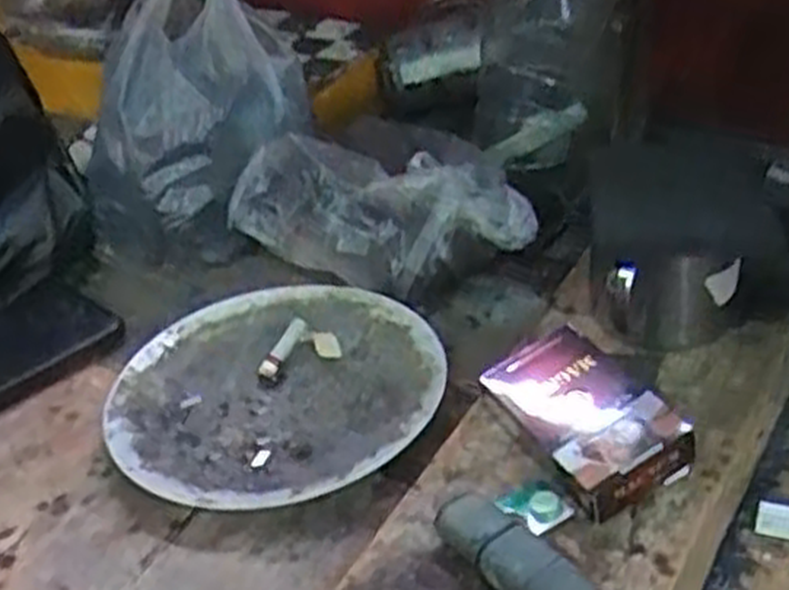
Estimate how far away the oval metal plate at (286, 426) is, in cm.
53.4
